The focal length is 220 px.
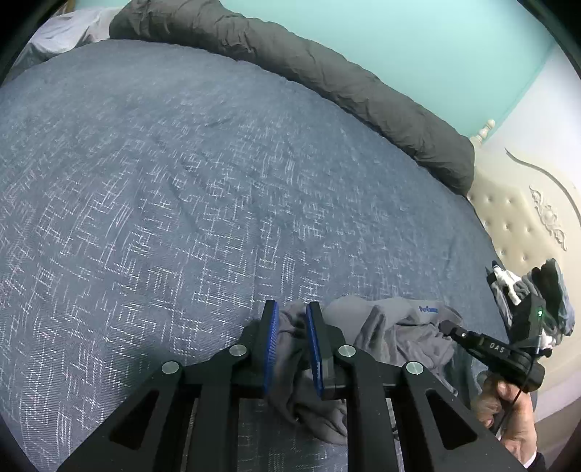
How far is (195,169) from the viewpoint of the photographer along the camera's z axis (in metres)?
0.18

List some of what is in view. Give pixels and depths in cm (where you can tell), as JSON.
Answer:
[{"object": "cream tufted headboard", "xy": [519, 225]}, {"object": "blue bedspread", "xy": [181, 200], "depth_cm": 15.8}, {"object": "dark grey rolled duvet", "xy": [326, 73], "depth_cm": 58.7}, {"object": "crumpled grey garment", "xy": [392, 326]}]

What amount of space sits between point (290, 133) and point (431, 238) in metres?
0.35

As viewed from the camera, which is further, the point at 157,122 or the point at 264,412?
the point at 157,122

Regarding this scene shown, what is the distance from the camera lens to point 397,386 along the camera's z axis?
0.06 meters

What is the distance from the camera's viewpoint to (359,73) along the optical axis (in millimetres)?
645

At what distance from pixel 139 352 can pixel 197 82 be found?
0.44 m

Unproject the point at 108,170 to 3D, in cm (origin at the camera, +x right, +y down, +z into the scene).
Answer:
(-15.3, -6.4, 13.2)

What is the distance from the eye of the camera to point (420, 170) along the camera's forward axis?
78.2 cm

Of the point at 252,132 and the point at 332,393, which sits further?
the point at 252,132

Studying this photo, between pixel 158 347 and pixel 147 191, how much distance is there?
0.379ft

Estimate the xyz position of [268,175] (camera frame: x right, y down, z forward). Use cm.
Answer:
(-2.5, -7.8, 23.5)

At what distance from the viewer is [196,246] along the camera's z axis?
0.478ft

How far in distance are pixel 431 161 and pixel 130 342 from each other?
1.12 metres

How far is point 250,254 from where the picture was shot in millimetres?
166

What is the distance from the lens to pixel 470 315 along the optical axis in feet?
1.10

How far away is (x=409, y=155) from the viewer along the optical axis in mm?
829
